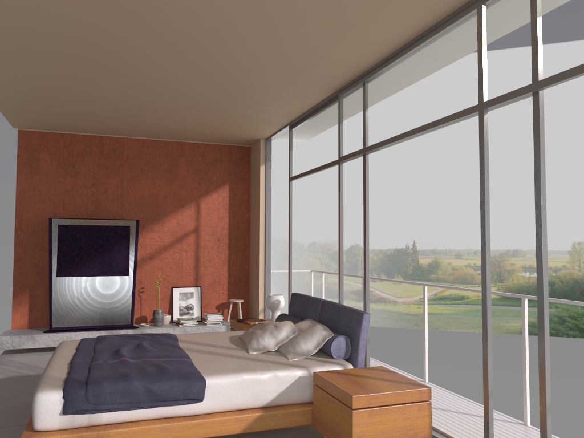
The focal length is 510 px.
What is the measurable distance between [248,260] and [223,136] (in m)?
2.09

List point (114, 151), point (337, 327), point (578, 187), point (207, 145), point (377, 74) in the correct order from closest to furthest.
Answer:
point (337, 327) < point (377, 74) < point (114, 151) < point (207, 145) < point (578, 187)

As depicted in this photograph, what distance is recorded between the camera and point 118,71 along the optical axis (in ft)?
16.2

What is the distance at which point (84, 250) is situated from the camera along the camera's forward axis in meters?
7.17

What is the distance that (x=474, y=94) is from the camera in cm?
2309

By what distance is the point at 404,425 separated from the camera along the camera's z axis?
10.3 feet

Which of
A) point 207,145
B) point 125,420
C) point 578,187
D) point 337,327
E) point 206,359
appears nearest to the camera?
point 125,420

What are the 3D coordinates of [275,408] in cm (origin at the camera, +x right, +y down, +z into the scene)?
(-12, 135, 361)

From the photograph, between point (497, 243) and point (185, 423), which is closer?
point (185, 423)

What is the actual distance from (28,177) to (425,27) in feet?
19.7

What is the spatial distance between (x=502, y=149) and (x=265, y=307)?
18.3 meters

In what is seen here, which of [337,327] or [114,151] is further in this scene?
[114,151]

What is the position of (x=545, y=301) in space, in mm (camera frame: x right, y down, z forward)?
(1455, 473, 2903)

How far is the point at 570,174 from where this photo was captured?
70.9 ft

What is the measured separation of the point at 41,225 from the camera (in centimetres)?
738

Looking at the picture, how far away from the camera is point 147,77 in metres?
5.11

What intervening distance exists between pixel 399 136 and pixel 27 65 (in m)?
3.53

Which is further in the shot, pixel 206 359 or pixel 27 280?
pixel 27 280

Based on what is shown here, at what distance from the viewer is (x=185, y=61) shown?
465cm

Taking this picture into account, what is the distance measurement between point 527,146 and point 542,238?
2151cm

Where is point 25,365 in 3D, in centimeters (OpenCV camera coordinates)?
(-325, 179, 616)

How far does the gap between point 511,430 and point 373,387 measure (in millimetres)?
1400

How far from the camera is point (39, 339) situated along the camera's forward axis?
6780 mm
